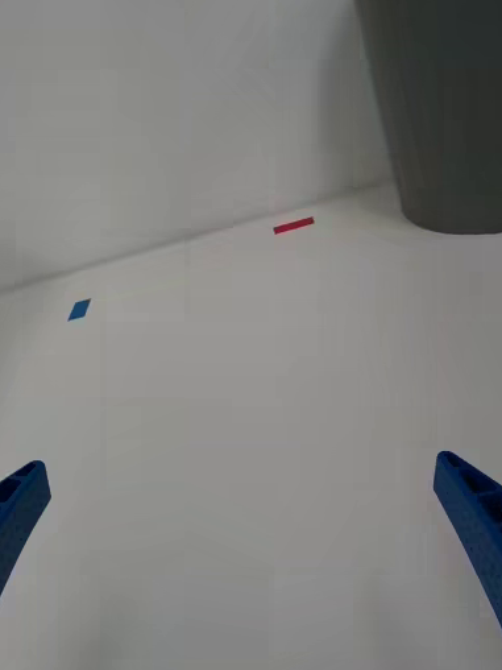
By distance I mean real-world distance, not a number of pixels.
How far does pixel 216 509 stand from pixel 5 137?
458 millimetres

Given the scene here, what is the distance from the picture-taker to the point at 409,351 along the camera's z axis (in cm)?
35.4

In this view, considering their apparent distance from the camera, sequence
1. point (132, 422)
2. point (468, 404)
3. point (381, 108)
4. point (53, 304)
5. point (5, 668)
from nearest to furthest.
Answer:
point (5, 668)
point (468, 404)
point (132, 422)
point (381, 108)
point (53, 304)

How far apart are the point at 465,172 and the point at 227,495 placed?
0.315 m

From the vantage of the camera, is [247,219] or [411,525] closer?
[411,525]

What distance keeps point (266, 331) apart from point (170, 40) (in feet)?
0.998

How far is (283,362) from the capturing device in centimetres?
38.1

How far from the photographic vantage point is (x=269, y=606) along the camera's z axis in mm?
237

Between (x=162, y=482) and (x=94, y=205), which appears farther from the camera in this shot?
(x=94, y=205)

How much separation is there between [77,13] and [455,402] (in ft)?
1.550

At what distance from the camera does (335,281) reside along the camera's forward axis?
0.456 m

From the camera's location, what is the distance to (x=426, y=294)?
15.86 inches

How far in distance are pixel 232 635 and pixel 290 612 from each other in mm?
27

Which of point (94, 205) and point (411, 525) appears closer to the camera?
point (411, 525)

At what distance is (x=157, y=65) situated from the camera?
503mm

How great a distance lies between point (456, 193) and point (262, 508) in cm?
31.0

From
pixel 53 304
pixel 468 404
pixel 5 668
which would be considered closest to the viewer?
pixel 5 668

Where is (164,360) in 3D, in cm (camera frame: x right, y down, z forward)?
(-7.1, 2.1, 42.5)

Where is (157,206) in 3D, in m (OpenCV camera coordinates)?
(-0.107, -0.148, 0.590)

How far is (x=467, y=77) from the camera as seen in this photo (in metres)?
0.367

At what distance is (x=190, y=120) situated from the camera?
536 millimetres

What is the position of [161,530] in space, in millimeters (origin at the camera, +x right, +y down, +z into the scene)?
(-49, 108, 286)

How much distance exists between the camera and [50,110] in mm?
520
